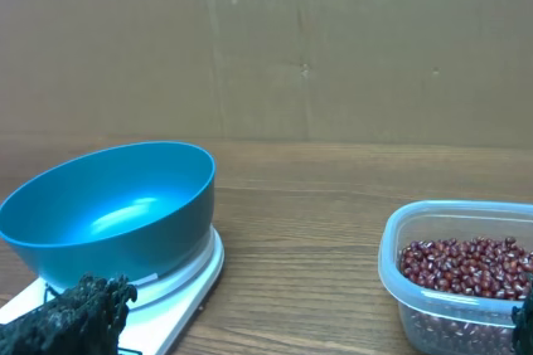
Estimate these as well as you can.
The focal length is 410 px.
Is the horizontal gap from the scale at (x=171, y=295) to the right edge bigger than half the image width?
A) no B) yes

B)

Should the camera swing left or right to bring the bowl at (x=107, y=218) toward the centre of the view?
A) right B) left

B)

